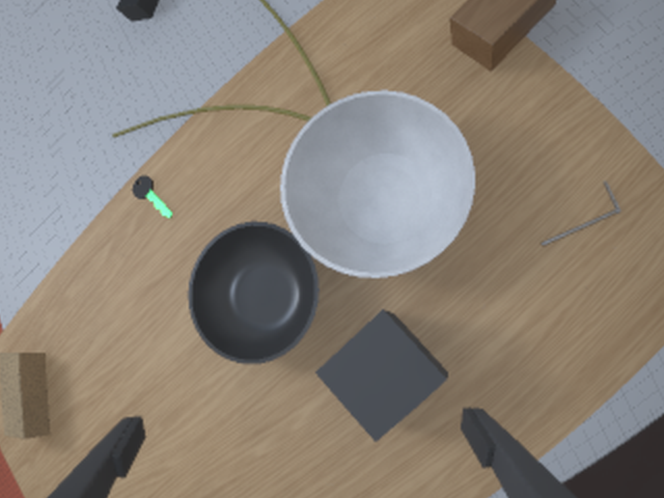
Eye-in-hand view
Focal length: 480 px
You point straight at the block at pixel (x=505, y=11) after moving 14.5cm to the right and 18.3cm up.
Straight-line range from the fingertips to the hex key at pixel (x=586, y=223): 26.2cm.
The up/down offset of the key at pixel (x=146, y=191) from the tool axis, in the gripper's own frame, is 4.5cm up.
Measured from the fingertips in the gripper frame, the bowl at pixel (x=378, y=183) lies 5.7cm to the right, 5.3cm up and 22.8cm forward.
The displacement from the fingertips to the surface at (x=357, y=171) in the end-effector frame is 4.3cm to the right, 6.1cm up and 23.6cm forward.
